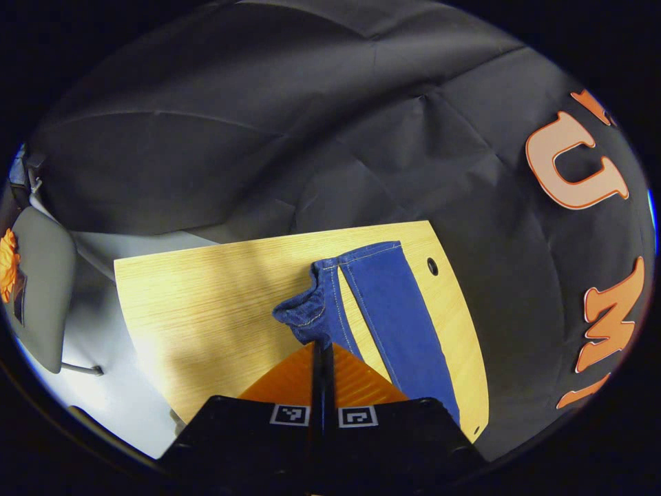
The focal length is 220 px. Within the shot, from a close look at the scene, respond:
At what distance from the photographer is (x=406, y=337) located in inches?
14.26

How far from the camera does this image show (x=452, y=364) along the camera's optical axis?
415 millimetres

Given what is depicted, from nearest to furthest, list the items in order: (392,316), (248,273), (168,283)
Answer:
(168,283) → (248,273) → (392,316)

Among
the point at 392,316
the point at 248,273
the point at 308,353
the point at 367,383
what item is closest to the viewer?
the point at 367,383

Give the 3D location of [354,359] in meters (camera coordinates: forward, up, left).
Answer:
(0.109, -0.071, -0.014)

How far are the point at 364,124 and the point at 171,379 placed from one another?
778 mm

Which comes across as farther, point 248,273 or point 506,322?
point 506,322

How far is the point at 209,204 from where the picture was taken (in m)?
0.74

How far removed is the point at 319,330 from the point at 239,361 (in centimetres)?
12.5

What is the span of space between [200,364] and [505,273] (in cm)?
73.2

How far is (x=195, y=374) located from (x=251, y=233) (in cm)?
87.2

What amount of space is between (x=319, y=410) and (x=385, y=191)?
74.8cm

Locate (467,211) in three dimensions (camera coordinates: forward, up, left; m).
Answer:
(0.595, 0.134, -0.433)

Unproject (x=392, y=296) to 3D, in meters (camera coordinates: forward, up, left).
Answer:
(0.387, -0.101, -0.114)

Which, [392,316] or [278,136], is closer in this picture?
[392,316]

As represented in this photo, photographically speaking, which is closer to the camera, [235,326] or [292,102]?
[235,326]

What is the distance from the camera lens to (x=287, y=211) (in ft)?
2.81

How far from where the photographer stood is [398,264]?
443mm

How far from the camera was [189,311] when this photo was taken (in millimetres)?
188

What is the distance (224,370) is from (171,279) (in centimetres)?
12.4

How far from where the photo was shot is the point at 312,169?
2.376 feet

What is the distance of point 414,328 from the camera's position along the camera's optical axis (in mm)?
386

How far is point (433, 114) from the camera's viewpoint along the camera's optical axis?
0.50 meters
